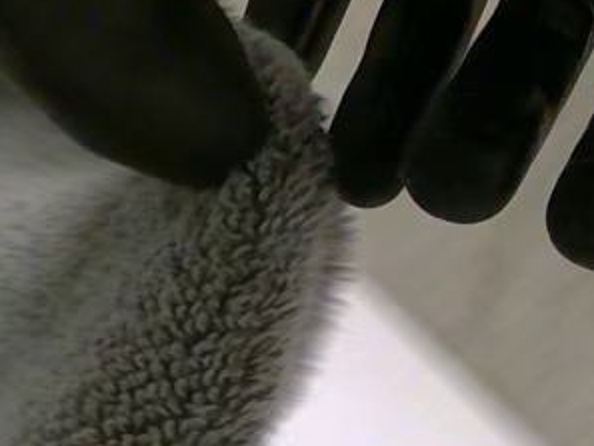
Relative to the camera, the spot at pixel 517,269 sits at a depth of 68.4 cm.
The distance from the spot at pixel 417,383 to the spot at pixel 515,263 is 13.8 cm.
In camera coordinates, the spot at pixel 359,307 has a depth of 73.0 cm.
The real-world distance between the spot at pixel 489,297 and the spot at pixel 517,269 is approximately 3.7 cm.
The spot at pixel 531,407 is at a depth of 67.7 cm.
